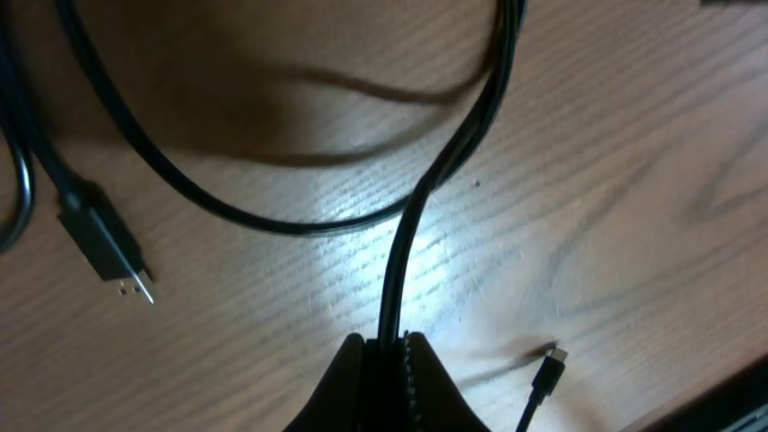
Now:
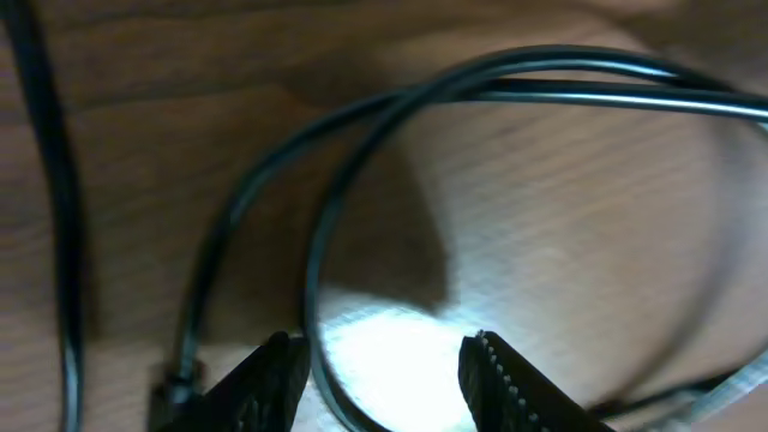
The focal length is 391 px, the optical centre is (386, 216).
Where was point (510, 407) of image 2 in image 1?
on the gripper
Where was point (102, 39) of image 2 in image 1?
out of view
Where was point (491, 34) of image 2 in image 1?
out of view
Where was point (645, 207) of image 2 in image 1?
out of view
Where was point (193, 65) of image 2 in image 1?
out of view
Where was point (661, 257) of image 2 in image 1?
out of view
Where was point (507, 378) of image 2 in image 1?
on the gripper
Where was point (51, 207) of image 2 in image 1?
out of view
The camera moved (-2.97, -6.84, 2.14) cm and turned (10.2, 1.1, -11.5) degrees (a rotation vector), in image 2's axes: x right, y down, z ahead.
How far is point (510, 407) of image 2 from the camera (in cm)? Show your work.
Same point in image 1: it moves with the camera, so can't triangulate
Depth ≈ 6.1 cm
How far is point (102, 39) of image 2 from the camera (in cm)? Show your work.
Same point in image 1: out of view, so can't triangulate
Depth ≈ 7.9 cm
